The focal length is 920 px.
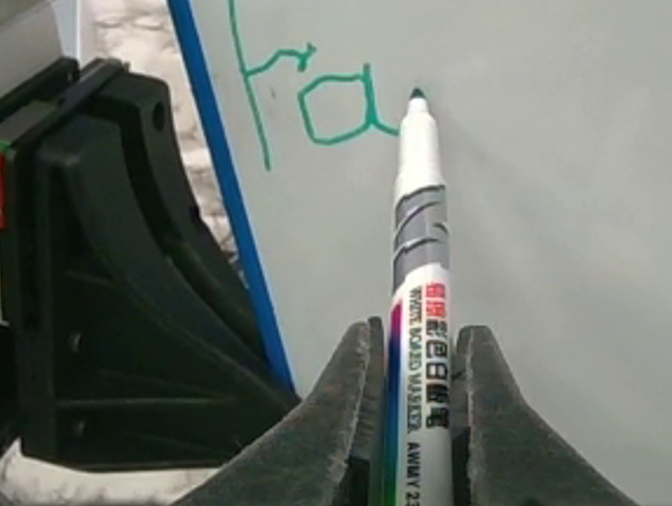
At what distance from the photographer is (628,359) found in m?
0.216

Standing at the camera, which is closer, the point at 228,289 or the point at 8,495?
the point at 228,289

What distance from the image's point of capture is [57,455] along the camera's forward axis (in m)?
0.263

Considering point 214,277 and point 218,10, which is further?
point 214,277

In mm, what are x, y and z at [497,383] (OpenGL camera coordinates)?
(21, -17, -116)

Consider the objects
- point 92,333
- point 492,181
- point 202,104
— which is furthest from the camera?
point 92,333

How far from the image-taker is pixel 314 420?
10.6cm

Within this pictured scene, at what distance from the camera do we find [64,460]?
265 millimetres

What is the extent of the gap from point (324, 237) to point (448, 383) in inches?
4.44

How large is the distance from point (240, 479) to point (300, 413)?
19 millimetres

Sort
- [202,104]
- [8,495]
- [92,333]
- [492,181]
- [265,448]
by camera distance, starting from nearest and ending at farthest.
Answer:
[265,448]
[492,181]
[202,104]
[92,333]
[8,495]

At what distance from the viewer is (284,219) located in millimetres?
237

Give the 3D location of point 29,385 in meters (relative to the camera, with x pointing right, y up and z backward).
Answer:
(-0.078, -0.034, -0.252)

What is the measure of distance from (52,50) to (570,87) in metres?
0.140

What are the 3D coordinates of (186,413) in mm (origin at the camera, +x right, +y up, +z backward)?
(-41, -44, -264)

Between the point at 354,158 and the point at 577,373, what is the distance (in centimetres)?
7.7

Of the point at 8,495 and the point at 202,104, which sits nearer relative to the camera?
the point at 202,104

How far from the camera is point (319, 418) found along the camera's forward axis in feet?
0.349

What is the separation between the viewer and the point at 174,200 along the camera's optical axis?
26.0 cm

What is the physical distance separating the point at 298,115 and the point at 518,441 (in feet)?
0.448

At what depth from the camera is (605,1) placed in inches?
6.84

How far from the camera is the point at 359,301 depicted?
0.791 feet
